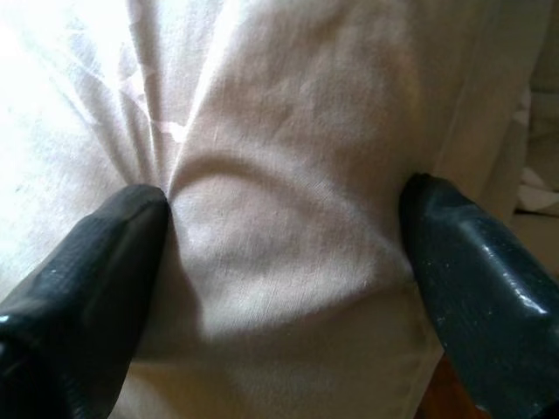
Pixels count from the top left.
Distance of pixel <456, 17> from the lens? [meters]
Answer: About 0.084 meters
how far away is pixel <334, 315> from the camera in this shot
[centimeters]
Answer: About 8.4 centimeters
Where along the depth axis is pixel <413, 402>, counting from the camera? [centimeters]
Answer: About 9.9 centimeters
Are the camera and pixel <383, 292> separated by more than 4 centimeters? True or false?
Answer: True
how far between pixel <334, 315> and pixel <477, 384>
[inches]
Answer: About 1.2 inches
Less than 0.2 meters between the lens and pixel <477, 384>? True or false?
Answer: True
